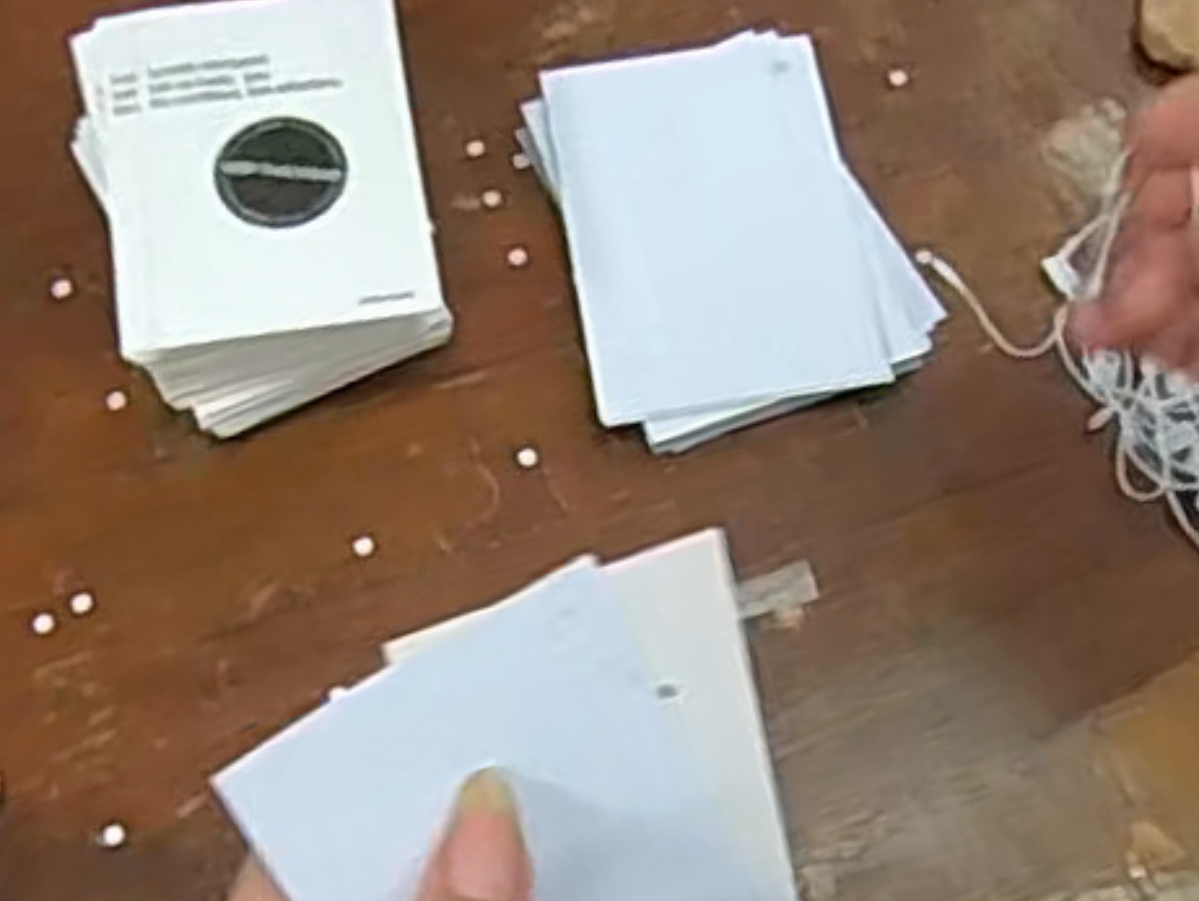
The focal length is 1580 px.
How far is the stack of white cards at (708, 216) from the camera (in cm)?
40.2
